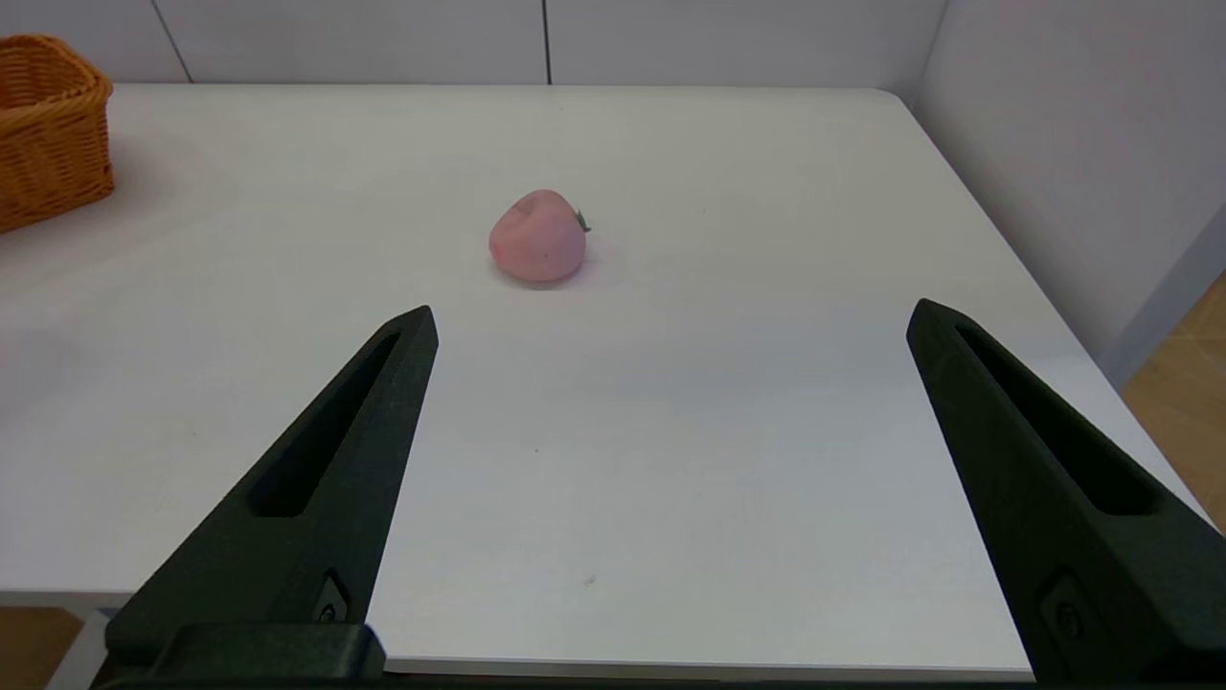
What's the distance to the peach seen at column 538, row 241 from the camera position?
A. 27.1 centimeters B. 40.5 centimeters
B
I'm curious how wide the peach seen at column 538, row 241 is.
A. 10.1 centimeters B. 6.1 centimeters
B
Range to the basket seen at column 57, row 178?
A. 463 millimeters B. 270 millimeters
A
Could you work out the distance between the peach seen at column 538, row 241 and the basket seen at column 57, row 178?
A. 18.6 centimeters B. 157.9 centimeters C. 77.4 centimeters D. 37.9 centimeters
D
